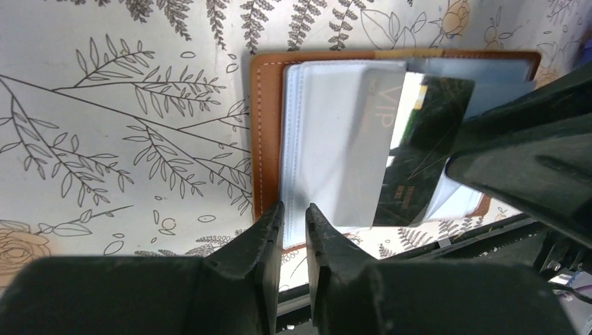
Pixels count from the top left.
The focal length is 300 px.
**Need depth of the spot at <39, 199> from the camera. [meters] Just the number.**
0.107

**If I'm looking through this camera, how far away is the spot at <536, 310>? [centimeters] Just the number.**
3.0

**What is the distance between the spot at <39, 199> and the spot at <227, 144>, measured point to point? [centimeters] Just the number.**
7.0

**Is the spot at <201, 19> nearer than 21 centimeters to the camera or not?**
yes

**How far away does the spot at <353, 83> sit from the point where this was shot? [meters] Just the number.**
0.131

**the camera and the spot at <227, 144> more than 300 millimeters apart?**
no

